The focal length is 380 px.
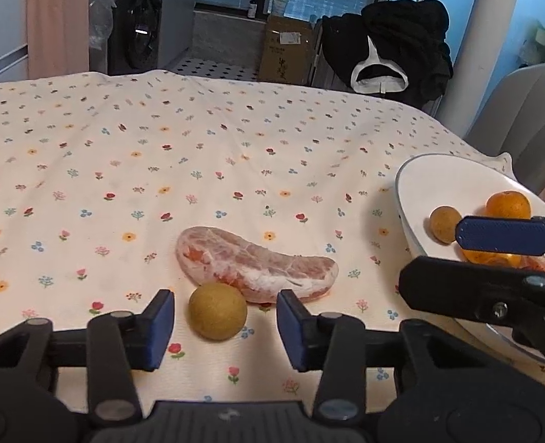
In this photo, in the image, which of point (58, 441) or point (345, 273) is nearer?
point (58, 441)

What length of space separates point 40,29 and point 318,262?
1066mm

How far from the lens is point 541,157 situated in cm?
80.3

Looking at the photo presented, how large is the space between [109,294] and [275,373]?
0.296 ft

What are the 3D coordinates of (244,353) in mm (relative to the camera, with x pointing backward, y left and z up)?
(-172, 12, -62)

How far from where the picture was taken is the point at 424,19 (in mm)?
1036

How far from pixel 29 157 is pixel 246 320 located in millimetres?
203

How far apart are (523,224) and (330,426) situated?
131mm

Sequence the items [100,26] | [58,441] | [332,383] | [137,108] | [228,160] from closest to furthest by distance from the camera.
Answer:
[58,441]
[332,383]
[228,160]
[137,108]
[100,26]

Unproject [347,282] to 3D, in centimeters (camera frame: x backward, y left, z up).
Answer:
(-22.0, -4.4, -3.6)

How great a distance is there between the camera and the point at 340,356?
83mm

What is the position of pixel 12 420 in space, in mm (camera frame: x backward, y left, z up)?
(-47, 43, -35)

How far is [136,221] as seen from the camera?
0.723 feet

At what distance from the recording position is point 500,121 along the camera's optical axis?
1032mm

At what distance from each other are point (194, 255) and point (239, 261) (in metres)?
0.023

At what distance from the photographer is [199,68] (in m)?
2.358

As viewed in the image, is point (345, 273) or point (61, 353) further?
point (345, 273)

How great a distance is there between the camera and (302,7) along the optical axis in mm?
2370

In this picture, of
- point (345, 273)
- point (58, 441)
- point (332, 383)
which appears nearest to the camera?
point (58, 441)

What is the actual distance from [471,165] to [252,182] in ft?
0.640

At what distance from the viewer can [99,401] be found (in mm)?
60

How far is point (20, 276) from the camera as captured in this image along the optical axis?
0.545 ft

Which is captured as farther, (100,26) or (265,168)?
(100,26)
